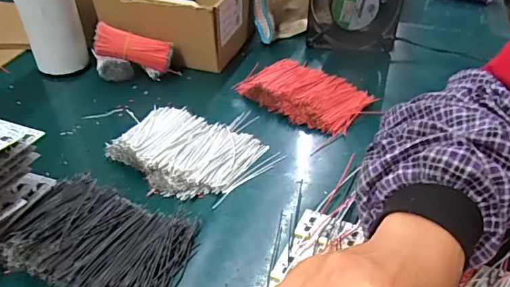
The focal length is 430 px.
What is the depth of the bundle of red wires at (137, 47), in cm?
50.8
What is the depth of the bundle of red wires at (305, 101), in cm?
49.9
